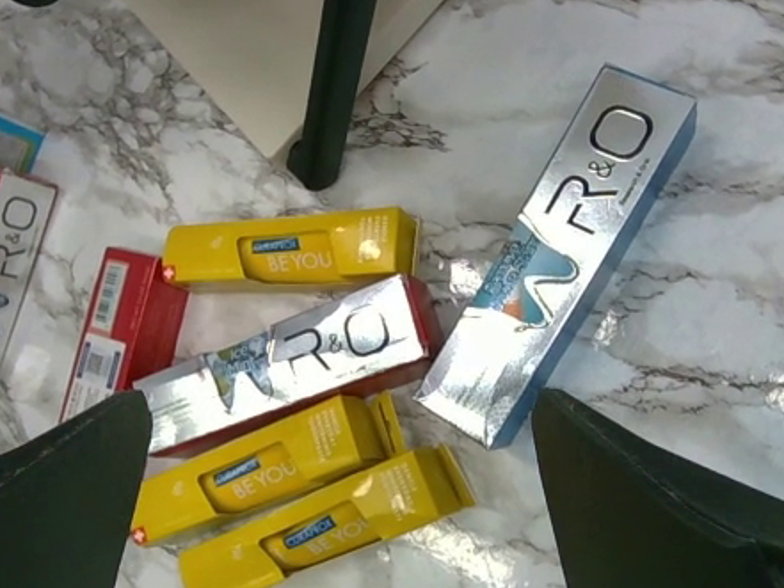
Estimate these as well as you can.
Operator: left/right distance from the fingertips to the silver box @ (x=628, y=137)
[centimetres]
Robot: Right: 12.8cm.
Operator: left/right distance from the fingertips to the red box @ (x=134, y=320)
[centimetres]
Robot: Left: 13.6cm.
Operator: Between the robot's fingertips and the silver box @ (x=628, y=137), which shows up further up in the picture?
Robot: The silver box @ (x=628, y=137).
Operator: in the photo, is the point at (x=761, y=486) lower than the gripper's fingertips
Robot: Yes.
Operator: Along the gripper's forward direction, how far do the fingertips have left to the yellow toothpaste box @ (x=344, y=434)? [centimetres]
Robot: Approximately 10.8cm.
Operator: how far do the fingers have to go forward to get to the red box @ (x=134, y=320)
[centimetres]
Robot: Approximately 19.7cm.
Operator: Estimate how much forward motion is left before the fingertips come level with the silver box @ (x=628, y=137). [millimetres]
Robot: Approximately 186mm.
